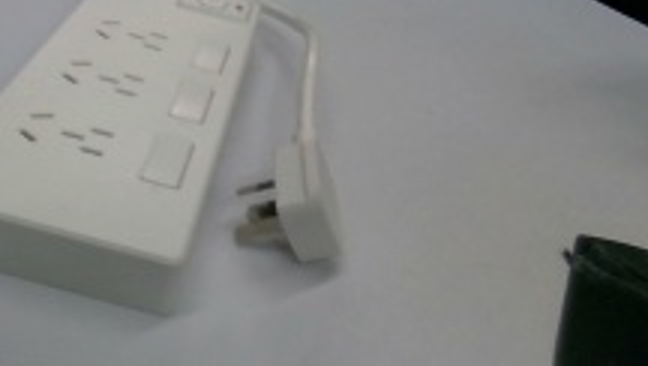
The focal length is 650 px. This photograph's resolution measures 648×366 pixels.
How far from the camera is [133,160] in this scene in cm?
22.4

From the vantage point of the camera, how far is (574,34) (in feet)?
1.799

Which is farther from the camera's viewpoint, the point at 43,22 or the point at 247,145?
the point at 43,22

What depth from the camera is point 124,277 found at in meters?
0.195

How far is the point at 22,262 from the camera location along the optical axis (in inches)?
7.59

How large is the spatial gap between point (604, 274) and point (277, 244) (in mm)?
170

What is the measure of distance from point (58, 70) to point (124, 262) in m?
0.105

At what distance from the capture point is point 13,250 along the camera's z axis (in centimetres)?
19.0

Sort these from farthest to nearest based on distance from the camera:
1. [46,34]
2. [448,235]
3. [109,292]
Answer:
[46,34] > [448,235] > [109,292]

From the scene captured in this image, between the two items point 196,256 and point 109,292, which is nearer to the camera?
point 109,292

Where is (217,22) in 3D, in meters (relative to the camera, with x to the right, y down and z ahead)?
(-0.055, -0.081, 0.332)

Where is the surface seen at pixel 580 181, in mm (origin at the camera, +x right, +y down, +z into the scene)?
(128, 0, 362)

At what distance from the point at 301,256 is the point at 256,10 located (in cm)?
17.0

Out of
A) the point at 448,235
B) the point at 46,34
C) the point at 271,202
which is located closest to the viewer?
the point at 271,202

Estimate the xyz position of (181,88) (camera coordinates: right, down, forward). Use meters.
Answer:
(-0.060, -0.040, 0.271)

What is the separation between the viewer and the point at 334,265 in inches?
9.88

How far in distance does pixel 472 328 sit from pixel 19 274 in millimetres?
161

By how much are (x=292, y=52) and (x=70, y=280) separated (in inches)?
8.93

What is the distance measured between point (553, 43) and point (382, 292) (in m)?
0.337

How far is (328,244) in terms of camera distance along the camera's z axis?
0.234 metres

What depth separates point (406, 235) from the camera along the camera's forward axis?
0.919 ft

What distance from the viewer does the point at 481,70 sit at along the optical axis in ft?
1.449

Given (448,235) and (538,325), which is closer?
(538,325)
